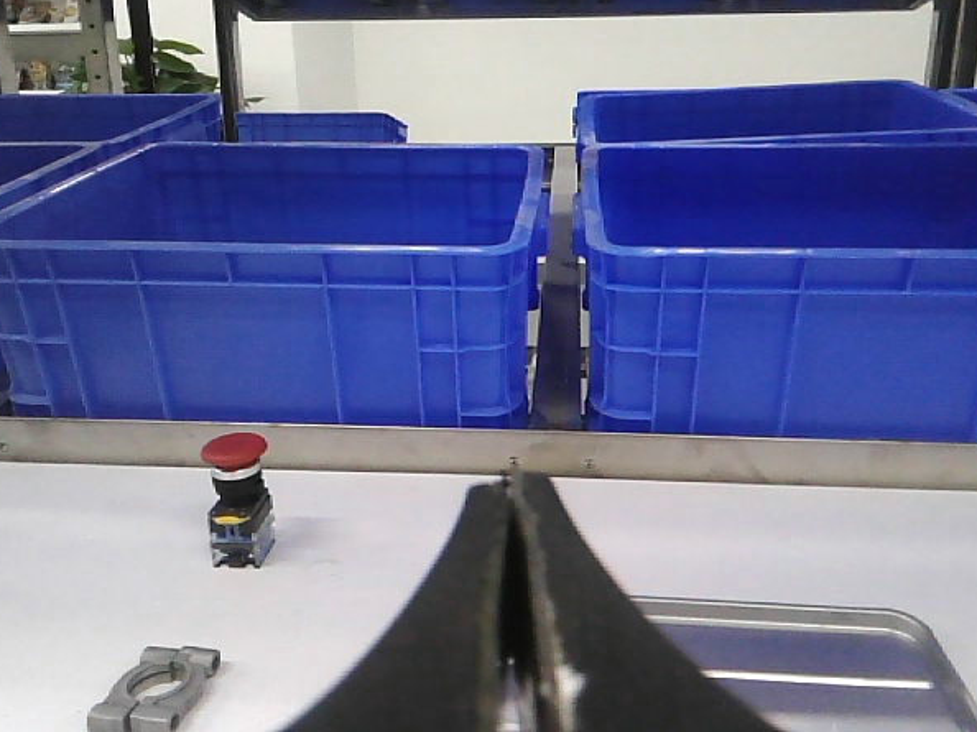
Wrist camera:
For the fingertips to be even with the metal tray at (818, 667), the arm must advance 22.5 cm.
The sideways correction needed to align the end effector with the metal tray at (818, 667) is 15.6 cm to the right.
